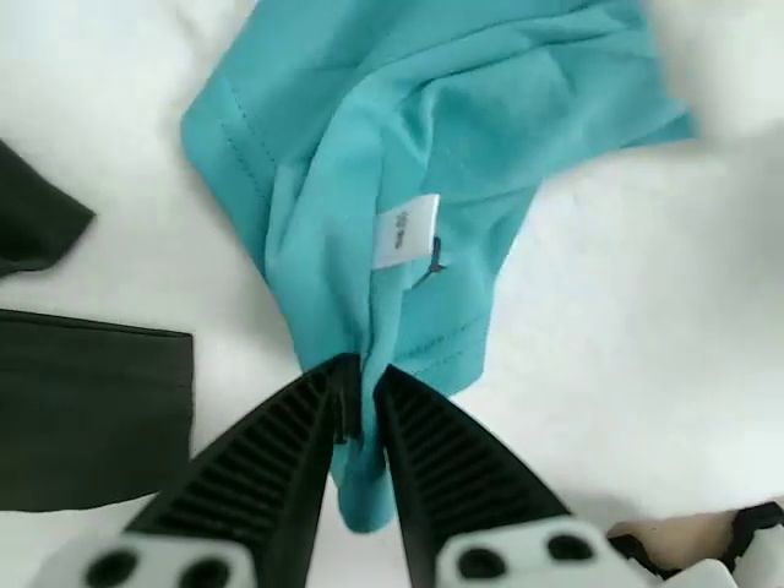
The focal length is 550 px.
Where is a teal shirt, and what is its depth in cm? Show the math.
Pixel: (466, 136)
Endpoints: (225, 54), (499, 267)
Size in pixels = sqrt((499 - 225)^2 + (267 - 54)^2) = 347 px
True size: about 10.0 cm
Distance from the camera = focal length * true size / size in pixels = 550 * 10.0 / 347 = 15.9 cm
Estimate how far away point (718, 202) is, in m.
0.168
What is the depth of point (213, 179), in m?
0.162
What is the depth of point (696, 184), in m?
0.166
